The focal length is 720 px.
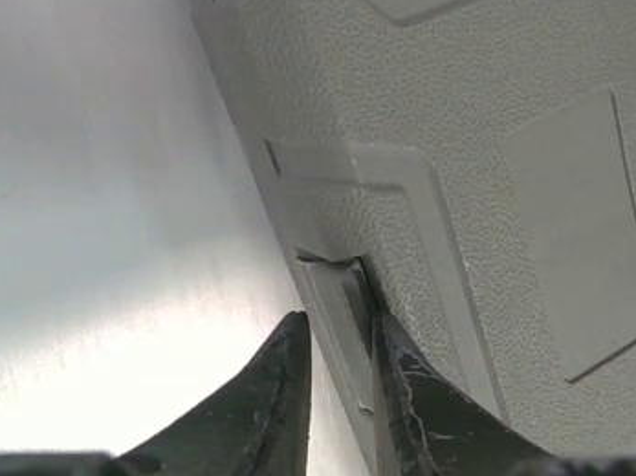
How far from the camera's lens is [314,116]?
0.431ft

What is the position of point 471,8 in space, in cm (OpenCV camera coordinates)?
(3.0, -4.5, 13.7)

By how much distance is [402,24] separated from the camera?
13.2 centimetres

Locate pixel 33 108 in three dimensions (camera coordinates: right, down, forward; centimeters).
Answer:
(-6.1, -2.8, 15.6)

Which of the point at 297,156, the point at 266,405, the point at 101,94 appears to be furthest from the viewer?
the point at 101,94

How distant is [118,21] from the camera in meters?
0.158

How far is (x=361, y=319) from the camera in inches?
5.76

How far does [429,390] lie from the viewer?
100 millimetres

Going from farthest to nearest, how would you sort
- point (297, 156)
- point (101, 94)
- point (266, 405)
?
point (101, 94), point (297, 156), point (266, 405)

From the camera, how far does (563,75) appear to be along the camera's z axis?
0.150 metres

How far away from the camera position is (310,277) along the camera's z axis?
0.151m

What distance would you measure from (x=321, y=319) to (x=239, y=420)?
0.070 meters

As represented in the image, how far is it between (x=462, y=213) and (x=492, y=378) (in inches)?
1.53

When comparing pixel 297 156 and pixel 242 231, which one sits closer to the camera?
pixel 297 156

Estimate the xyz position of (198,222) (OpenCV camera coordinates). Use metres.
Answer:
(-0.029, -0.004, 0.175)

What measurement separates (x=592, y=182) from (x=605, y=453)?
0.070 m

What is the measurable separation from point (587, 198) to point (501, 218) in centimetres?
2.5

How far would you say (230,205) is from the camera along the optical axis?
0.177 meters

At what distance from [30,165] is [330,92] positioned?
0.071 m

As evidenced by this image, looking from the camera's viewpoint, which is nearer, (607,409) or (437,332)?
(437,332)

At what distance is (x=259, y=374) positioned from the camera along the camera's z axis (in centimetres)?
10.8

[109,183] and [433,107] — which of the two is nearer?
[433,107]
